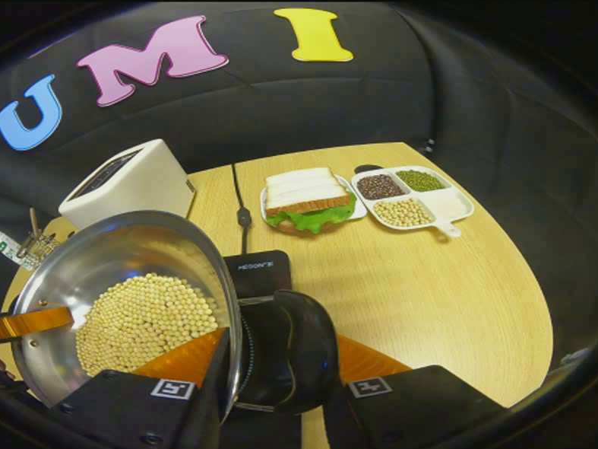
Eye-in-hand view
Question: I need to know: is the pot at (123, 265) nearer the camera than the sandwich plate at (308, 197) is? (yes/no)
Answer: yes

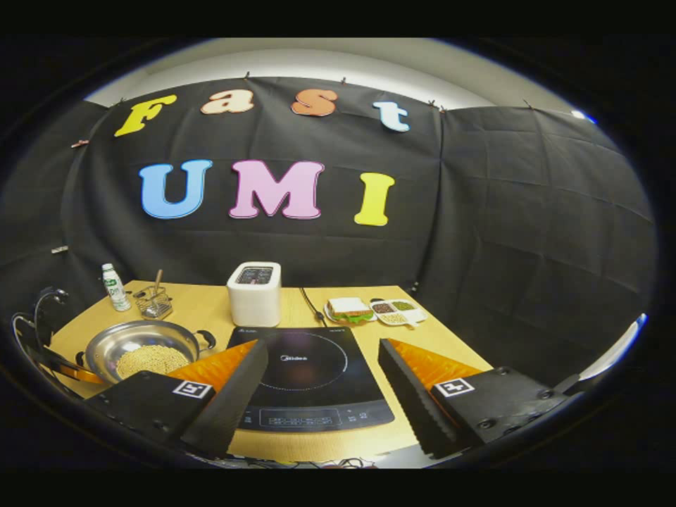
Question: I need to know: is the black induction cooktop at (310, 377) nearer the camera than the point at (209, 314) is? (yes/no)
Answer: yes

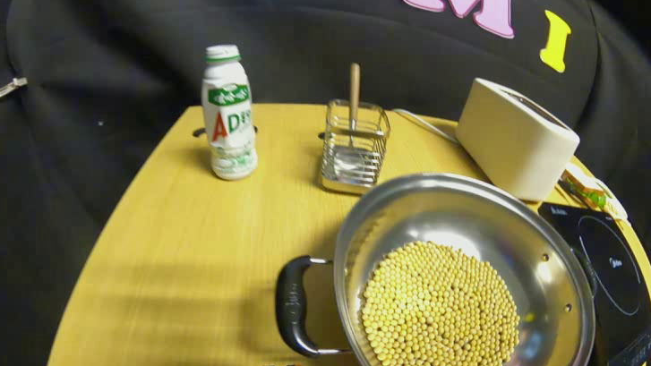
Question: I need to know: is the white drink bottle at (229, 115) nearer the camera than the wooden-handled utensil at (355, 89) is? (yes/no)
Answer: yes

